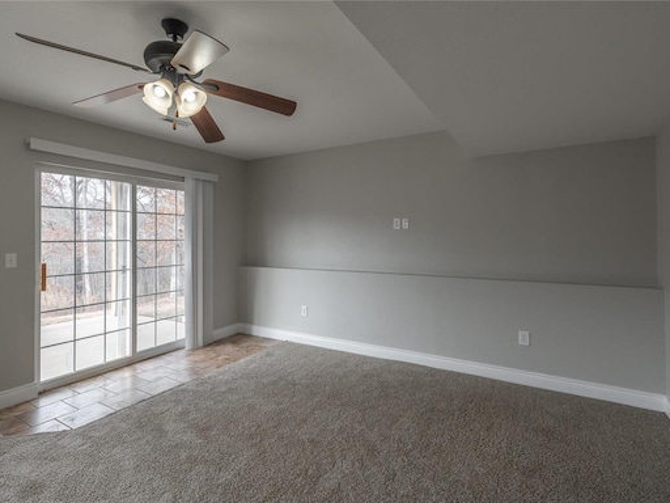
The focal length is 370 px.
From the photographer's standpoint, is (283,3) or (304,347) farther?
(304,347)

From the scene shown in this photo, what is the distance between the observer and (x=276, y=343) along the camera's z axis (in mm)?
4584

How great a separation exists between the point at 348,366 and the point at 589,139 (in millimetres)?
2981

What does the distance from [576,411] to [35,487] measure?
3.60 metres

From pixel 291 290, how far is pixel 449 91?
10.4 feet

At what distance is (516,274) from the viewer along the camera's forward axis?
3.68 meters

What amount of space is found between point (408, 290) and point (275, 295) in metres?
1.81

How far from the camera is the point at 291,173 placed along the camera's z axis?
193 inches

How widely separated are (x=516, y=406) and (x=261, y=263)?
3.45 m

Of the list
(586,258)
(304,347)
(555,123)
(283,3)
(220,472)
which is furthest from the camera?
(304,347)

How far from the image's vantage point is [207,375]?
3.50m

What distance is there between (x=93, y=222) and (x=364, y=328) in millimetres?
3053

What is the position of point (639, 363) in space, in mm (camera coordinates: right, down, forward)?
(2401, 890, 3102)

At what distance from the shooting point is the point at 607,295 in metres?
3.18

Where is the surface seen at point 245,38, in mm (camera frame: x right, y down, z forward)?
(-502, -1178, 2013)

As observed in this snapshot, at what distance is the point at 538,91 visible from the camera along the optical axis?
2237mm

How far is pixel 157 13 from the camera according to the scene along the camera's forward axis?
1.77 metres

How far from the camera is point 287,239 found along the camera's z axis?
16.3ft

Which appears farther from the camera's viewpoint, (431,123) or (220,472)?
(431,123)

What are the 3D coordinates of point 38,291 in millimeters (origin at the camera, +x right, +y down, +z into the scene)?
(-2589, 350, 3040)

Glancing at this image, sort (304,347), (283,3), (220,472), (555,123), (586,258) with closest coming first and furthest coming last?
(283,3) < (220,472) < (555,123) < (586,258) < (304,347)

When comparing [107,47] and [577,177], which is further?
[577,177]

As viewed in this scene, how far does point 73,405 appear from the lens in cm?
285
